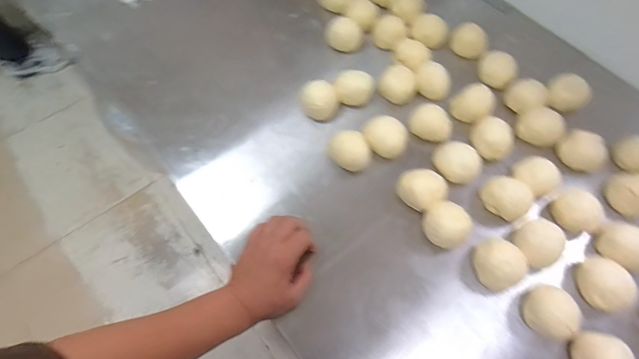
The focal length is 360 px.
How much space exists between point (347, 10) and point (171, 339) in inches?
23.17

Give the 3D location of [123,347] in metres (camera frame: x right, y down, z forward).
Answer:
(-0.174, 0.149, 0.323)

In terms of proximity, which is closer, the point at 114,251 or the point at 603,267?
the point at 603,267

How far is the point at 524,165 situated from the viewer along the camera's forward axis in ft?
1.687

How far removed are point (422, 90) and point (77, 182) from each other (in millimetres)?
1440

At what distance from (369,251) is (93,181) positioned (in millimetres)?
1394

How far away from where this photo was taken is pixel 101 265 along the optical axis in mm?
1345

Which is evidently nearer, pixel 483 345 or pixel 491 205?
pixel 483 345

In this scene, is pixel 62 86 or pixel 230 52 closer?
pixel 230 52

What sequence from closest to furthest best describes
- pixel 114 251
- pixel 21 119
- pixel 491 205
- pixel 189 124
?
pixel 491 205, pixel 189 124, pixel 114 251, pixel 21 119

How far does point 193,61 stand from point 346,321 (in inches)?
18.08

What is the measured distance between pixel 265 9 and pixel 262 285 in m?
0.538

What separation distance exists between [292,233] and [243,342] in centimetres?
96.6

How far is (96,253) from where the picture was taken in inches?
53.53

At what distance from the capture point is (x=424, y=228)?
1.560 feet

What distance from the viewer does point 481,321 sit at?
45.2 cm

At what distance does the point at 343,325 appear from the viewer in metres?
0.436

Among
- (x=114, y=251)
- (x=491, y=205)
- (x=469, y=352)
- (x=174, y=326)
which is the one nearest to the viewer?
(x=174, y=326)

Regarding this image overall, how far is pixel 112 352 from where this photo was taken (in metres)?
0.313

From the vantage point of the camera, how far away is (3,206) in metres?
1.434

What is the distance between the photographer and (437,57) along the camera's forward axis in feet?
2.144

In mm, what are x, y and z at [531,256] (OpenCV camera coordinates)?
(271, 98, 463)

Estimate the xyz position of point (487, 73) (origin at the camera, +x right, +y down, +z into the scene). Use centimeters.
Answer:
(28.3, -18.0, 61.3)
